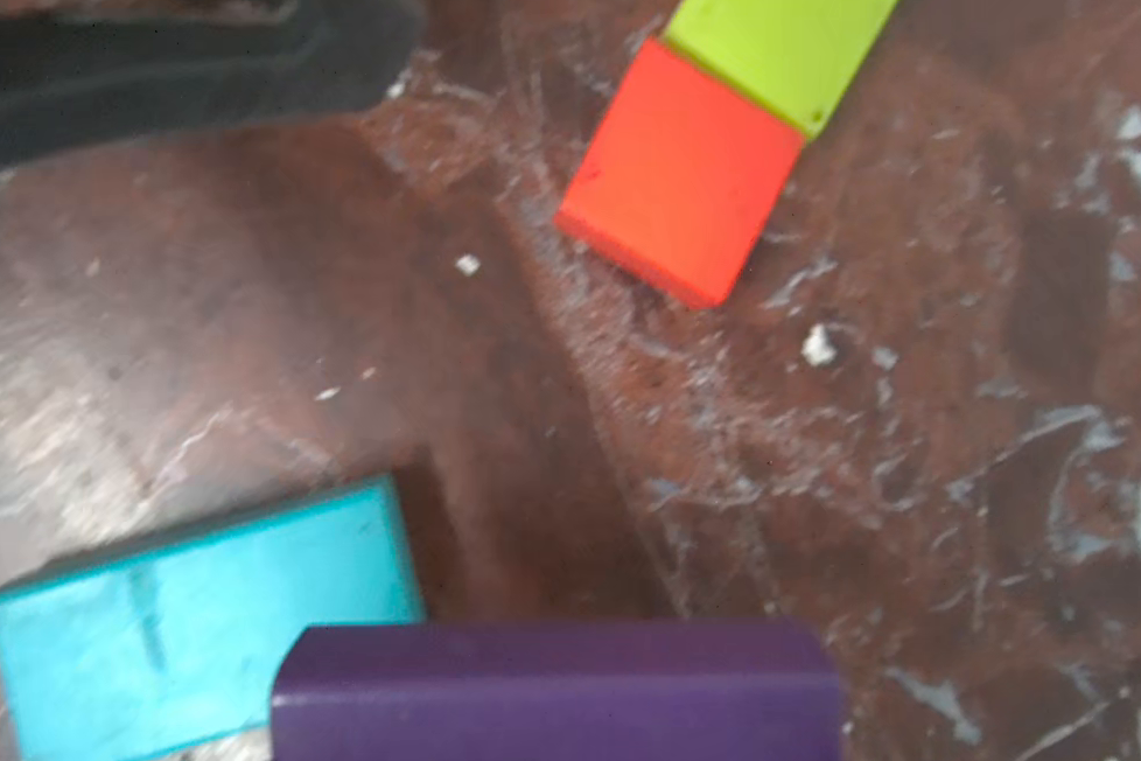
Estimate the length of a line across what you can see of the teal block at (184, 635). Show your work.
Real size ≈ 6.3 cm
Edge pixels: (3, 690), (413, 567)
Apparent size = √((413 - 3)² + (690 - 567)²) = 428 px
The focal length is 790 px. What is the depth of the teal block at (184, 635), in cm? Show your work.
Depth = focal length · real size / apparent size = 790 · 6.3 / 428 = 11.6 cm
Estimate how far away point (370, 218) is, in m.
0.136
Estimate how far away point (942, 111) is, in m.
0.145
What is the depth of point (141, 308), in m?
0.132
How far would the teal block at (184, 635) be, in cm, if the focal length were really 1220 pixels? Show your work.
Depth = focal length · real size / apparent size = 1220 · 6.3 / 428 = 18.0 cm
